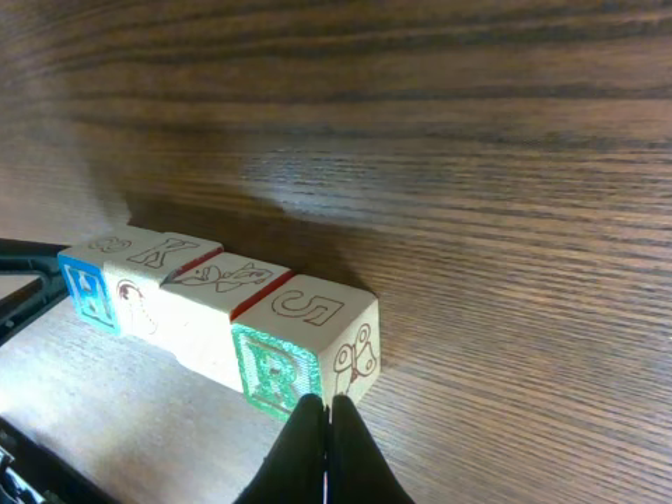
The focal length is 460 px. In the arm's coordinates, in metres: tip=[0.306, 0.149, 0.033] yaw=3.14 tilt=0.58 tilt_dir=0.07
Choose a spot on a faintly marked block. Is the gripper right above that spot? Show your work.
Faintly marked block: pixel (307, 335)
Where the gripper would land: (409, 317)
Offset right in the picture ≈ -0.016 m
Offset up in the picture ≈ 0.004 m
Picture right, in the arm's axes = (cos(yaw), sin(yaw)) = (cos(3.14), sin(3.14)) = (-1.000, 0.002)
Picture up, in the arm's axes = (-sin(yaw), cos(yaw)) = (-0.002, -1.000)
Move = offset right · picture right + offset up · picture up = -0.016 · (-1.000, 0.002) + 0.004 · (-0.002, -1.000) = (0.016, -0.004) m
Goal = tip + move = (0.306, 0.149) + (0.016, -0.004) = (0.322, 0.145) m
Distance to move = √(0.016² + (-0.004)²) = 0.016 m
Lined up (within 0.02 m)? 0.016 < 0.02, so yes
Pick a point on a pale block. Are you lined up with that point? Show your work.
Pale block: pixel (170, 254)
Where the gripper would land: (409, 317)
Offset right in the picture ≈ -0.081 m
Offset up in the picture ≈ 0.004 m
Picture right, in the arm's axes = (cos(yaw), sin(yaw)) = (cos(3.14), sin(3.14)) = (-1.000, 0.002)
Picture up, in the arm's axes = (-sin(yaw), cos(yaw)) = (-0.002, -1.000)
Move = offset right · picture right + offset up · picture up = -0.081 · (-1.000, 0.002) + 0.004 · (-0.002, -1.000) = (0.081, -0.004) m
Goal = tip + move = (0.306, 0.149) + (0.081, -0.004) = (0.387, 0.145) m
Distance to move = √(0.081² + (-0.004)²) = 0.081 m
Lined up (within 0.02 m)? 0.081 ≥ 0.02, so no
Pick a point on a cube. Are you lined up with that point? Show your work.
Cube: pixel (83, 258)
Where the gripper would land: (409, 317)
Offset right in the picture ≈ -0.112 m
Offset up in the picture ≈ -0.001 m
Picture right, in the arm's axes = (cos(yaw), sin(yaw)) = (cos(3.14), sin(3.14)) = (-1.000, 0.002)
Picture up, in the arm's axes = (-sin(yaw), cos(yaw)) = (-0.002, -1.000)
Move = offset right · picture right + offset up · picture up = -0.112 · (-1.000, 0.002) + (-0.001) · (-0.002, -1.000) = (0.112, 0.001) m
Goal = tip + move = (0.306, 0.149) + (0.112, 0.001) = (0.418, 0.150) m
Distance to move = √(0.112² + 0.001²) = 0.112 m
Lined up (within 0.02 m)? 0.112 ≥ 0.02, so no
